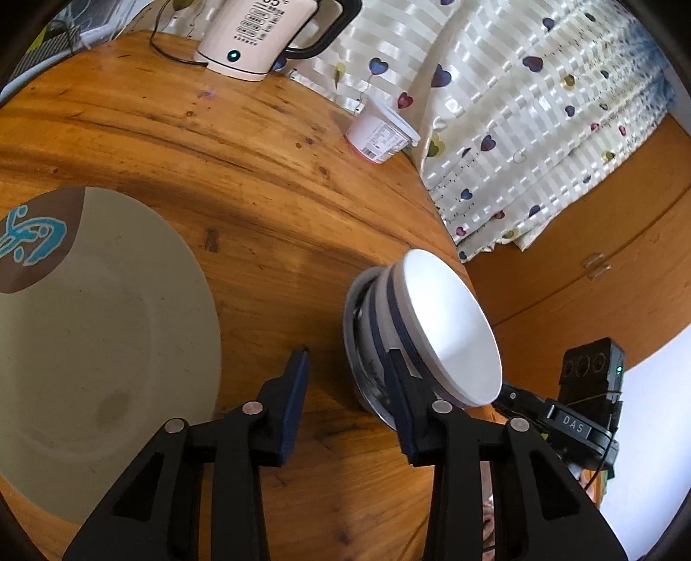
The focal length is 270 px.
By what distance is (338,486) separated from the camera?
0.439ft

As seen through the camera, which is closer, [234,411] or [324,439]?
[234,411]

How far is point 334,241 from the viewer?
0.246 metres

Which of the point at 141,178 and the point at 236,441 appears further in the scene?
the point at 141,178

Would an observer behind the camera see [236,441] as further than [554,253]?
No

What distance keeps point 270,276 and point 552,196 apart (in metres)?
1.044

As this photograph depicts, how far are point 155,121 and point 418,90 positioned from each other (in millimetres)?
611

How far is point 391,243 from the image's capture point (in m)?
0.320

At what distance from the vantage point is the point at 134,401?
74 millimetres

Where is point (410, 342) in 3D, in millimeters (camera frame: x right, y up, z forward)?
(33, -26, 126)

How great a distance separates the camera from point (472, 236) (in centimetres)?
97.5

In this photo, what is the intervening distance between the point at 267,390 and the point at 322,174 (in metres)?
0.268

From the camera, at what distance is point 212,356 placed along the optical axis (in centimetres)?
10.1

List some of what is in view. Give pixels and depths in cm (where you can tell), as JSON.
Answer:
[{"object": "white yoghurt tub", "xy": [380, 138], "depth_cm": 38.1}, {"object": "steel dish", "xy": [367, 388], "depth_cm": 14.2}, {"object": "round wooden table", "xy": [242, 181], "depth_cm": 20.4}, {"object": "cream electric kettle", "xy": [258, 39]}, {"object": "heart-print curtain", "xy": [518, 108], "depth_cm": 47.4}]

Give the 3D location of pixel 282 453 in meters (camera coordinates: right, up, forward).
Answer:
(-0.018, -0.049, 0.066)

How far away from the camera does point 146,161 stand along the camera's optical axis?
5.74 inches

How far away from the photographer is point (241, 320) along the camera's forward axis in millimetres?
152

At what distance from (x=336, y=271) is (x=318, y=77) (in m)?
0.508
